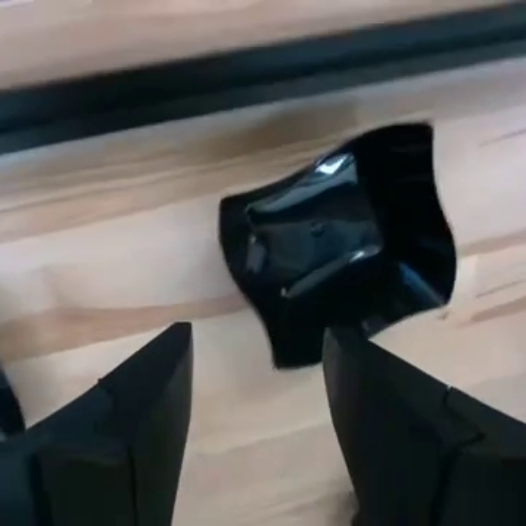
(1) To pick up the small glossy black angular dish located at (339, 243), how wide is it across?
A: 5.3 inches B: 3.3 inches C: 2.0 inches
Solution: B
